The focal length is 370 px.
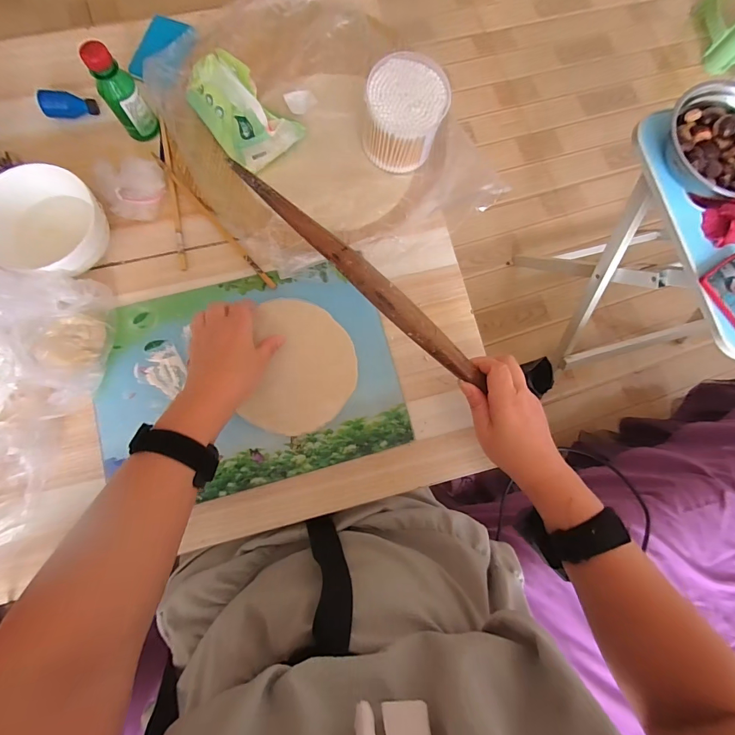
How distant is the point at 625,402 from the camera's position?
3.600ft

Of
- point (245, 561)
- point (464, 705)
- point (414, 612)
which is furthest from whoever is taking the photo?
point (245, 561)

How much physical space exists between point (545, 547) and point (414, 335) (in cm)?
23.9

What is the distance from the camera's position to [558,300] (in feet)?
3.523

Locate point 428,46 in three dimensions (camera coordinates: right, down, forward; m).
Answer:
(0.189, -0.992, 1.154)

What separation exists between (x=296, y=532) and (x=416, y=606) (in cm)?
17.2

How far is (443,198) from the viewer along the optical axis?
0.477 metres

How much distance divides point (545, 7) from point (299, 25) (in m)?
1.352

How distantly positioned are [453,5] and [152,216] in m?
1.422

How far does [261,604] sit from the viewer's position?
0.316m

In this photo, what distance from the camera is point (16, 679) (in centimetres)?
19.0

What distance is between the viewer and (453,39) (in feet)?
3.846

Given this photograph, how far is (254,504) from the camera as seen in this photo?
0.432m

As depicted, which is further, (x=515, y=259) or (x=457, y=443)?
(x=515, y=259)

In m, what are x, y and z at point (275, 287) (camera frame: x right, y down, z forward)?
(-0.113, -0.098, 0.459)

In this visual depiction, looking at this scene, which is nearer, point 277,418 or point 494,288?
point 277,418

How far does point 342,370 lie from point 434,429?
0.132m

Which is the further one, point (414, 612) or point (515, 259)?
point (515, 259)

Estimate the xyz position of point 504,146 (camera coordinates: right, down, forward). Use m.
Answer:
(0.430, -0.691, 1.169)

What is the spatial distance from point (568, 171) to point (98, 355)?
137.5 cm

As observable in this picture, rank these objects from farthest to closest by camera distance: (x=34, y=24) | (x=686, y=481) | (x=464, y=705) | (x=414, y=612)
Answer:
(x=34, y=24) > (x=686, y=481) > (x=414, y=612) > (x=464, y=705)

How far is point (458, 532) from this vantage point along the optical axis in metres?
0.436

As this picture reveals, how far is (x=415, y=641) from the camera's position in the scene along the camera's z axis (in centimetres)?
26.1
